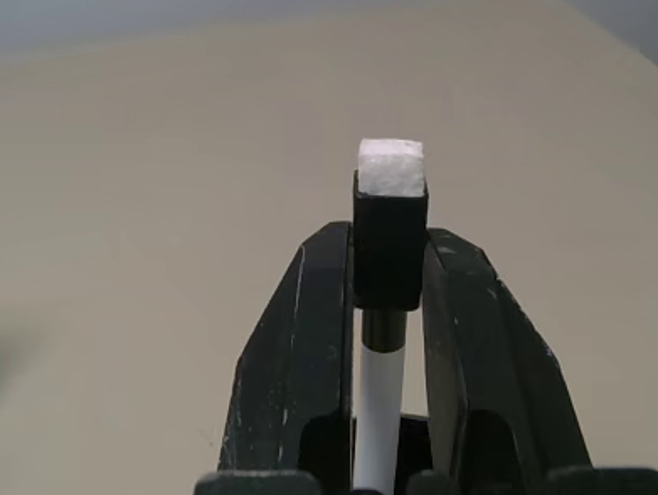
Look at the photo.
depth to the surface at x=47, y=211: 567 mm
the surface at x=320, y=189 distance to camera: 549 mm
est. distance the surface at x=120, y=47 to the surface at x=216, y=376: 703 mm
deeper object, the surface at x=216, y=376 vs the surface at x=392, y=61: the surface at x=392, y=61
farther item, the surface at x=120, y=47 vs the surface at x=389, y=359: the surface at x=120, y=47
